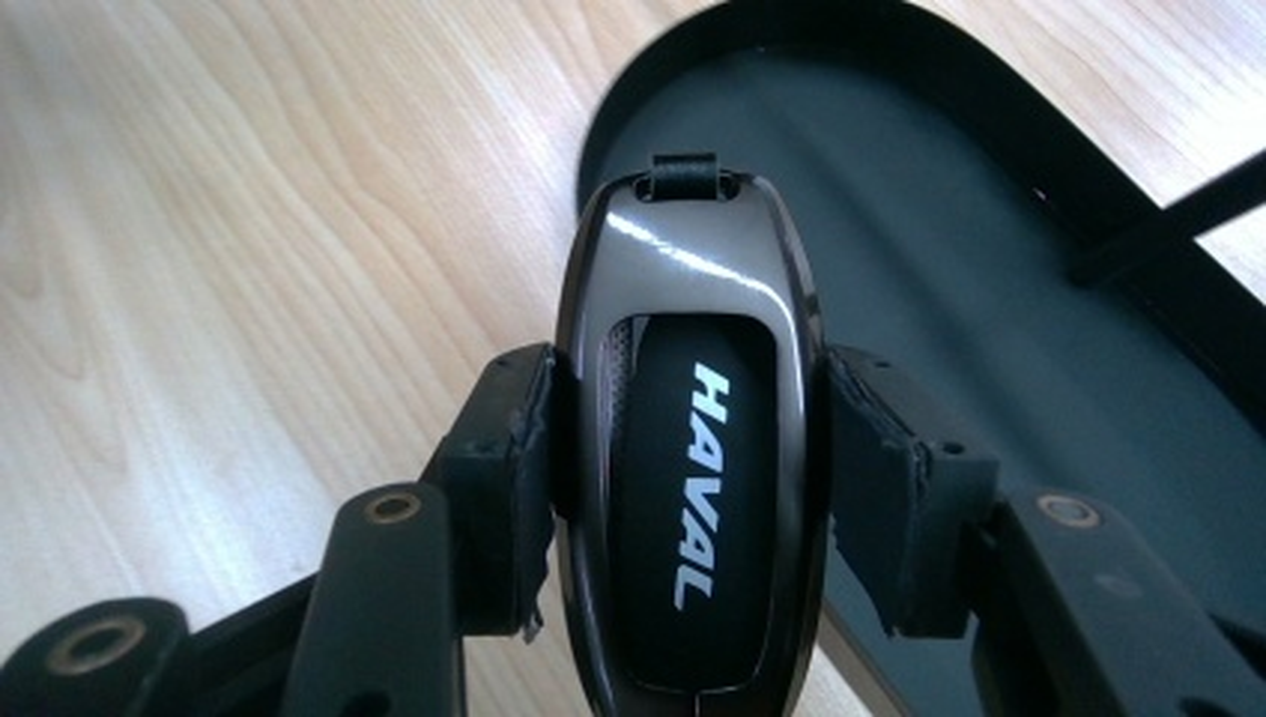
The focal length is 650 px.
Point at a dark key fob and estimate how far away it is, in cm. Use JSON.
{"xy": [691, 458], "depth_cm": 8.9}
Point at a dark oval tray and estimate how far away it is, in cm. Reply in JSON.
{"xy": [950, 192], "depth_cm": 23.1}
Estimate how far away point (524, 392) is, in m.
0.086
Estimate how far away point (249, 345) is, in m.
0.232
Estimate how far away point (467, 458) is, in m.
0.072
